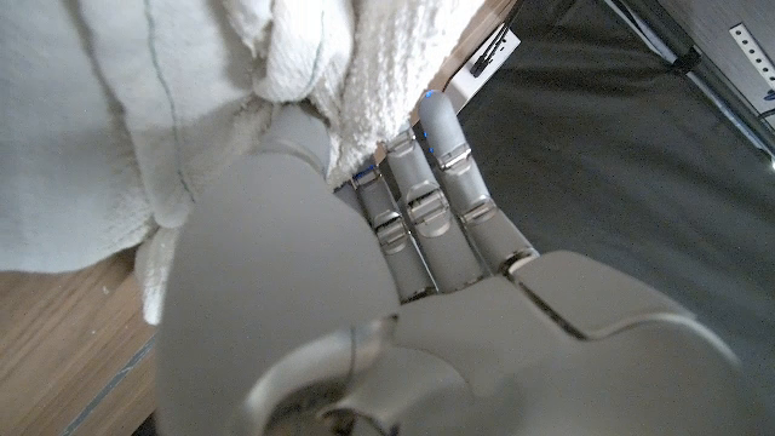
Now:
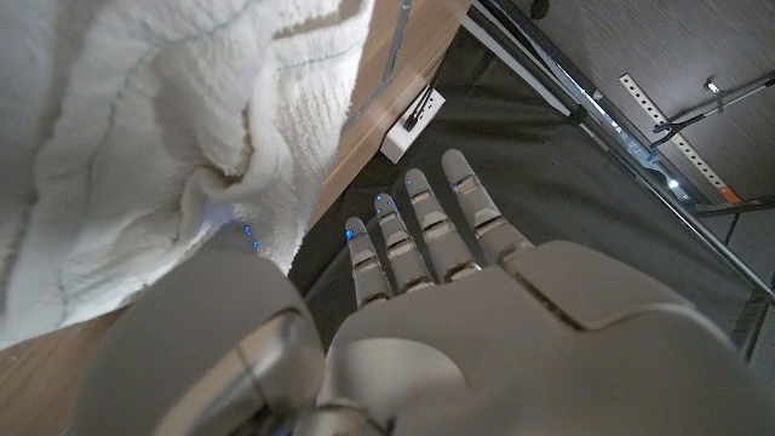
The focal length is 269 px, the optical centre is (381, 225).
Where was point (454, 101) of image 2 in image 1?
[531, 43]
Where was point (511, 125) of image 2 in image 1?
[597, 74]
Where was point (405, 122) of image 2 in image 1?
[472, 67]
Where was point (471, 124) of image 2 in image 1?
[548, 71]
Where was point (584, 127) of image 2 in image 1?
[692, 77]
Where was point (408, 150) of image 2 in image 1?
[473, 98]
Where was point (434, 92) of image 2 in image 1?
[508, 32]
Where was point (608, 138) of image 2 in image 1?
[722, 90]
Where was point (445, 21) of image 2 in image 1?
out of view
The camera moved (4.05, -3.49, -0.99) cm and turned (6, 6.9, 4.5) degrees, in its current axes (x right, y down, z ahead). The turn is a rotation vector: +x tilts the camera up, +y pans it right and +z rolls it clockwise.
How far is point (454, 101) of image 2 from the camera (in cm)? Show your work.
Same point in image 1: (531, 43)
Lens distortion: small, but non-square pixels can throw off triangulation
Estimated depth ≈ 63.2 cm
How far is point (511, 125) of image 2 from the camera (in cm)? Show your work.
Same point in image 1: (597, 74)
Lens distortion: small, but non-square pixels can throw off triangulation
Estimated depth ≈ 61.3 cm
